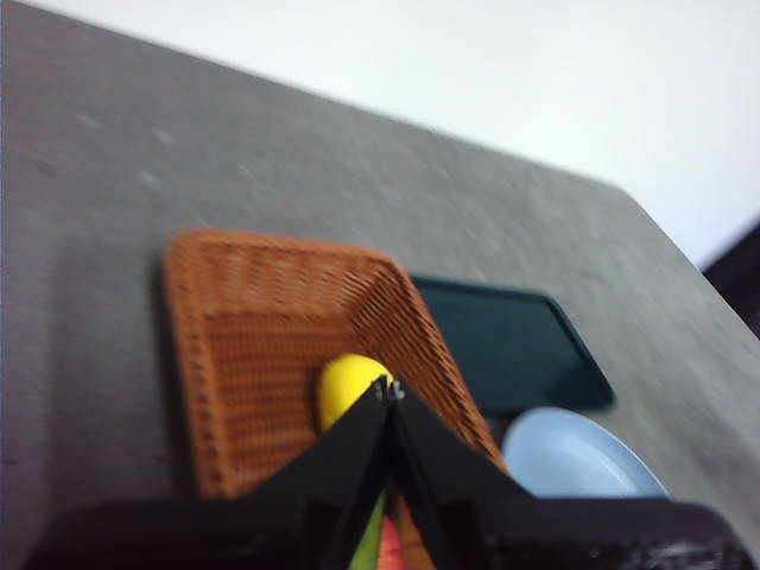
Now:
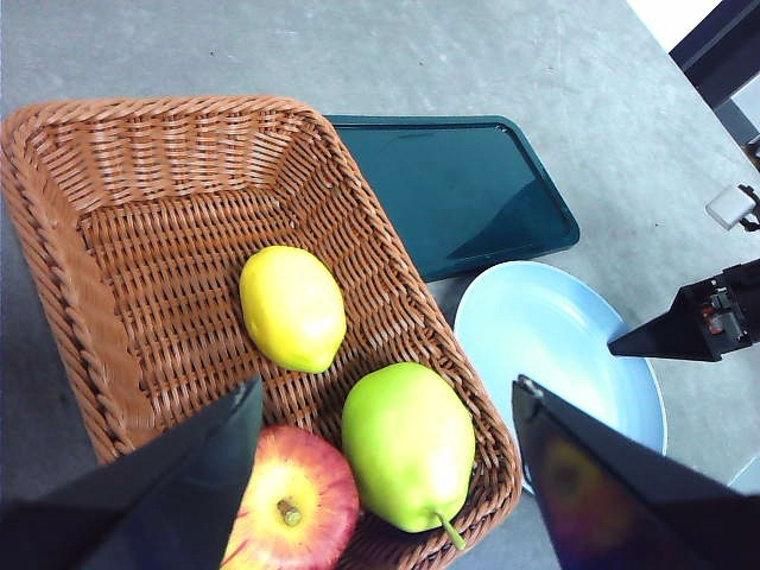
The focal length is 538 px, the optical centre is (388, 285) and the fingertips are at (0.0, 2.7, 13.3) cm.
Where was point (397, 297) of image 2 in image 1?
[451, 417]
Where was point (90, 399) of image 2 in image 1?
[204, 442]
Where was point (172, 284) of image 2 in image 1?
[263, 380]
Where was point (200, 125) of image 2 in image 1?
[306, 260]
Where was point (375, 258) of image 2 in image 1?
[435, 381]
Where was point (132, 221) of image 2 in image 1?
[241, 326]
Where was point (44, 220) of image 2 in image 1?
[194, 305]
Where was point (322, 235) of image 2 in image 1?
[388, 359]
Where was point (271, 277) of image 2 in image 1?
[351, 376]
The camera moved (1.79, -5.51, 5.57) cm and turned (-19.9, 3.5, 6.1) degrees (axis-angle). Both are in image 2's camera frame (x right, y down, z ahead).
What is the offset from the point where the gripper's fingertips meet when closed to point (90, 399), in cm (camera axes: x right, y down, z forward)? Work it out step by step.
Same point in image 1: (204, 442)
Lens distortion: small
With the camera's turn undone = (204, 442) rotated by (19.9, -3.5, -6.1) degrees = (183, 272)
Parallax in y = 272 - 399 = -127 px
Pixels from centre = 272 - 285 = -13 px
Depth = (focal length * move down - pixels from centre * move ahead) / parallax = (538 * (-5.51) - (-13) * 5.57) / (-127) = (-2964.38 - (-72.41)) / (-127) = -2891.97 / (-127) = 22.8 cm
Right of the camera = (x - centre x) * depth / focal length = (90 - 388) * 22.8 / 538 = -12.6 cm
Down from the camera = (y - centre y) * depth / focal length = (399 - 285) * 22.8 / 538 = 4.8 cm
Offset = (right, down, depth) - fingertips = (-12.6, 4.8, 22.8) - (0.0, 2.7, 13.3) = (-12.6, 2.1, 9.5) cm
Between the fingers? no
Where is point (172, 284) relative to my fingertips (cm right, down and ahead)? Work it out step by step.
Same point in image 1: (263, 380)
Lens distortion: small
With the camera's turn undone = (263, 380) rotated by (19.9, -3.5, -6.1) degrees = (229, 206)
Parallax in y = 206 - 284 = -78 px
Pixels from centre = 206 - 285 = -79 px
Depth = (focal length * move down - pixels from centre * move ahead) / parallax = (538 * (-5.51) - (-79) * 5.57) / (-78) = (-2964.38 - (-440.03)) / (-78) = -2524.35 / (-78) = 32.4 cm
Right of the camera = (x - centre x) * depth / focal length = (172 - 388) * 32.4 / 538 = -13.0 cm
Down from the camera = (y - centre y) * depth / focal length = (284 - 285) * 32.4 / 538 = -0.1 cm
Offset = (right, down, depth) - fingertips = (-13.0, -0.1, 32.4) - (0.0, 2.7, 13.3) = (-13.0, -2.8, 19.1) cm
Between the fingers? no
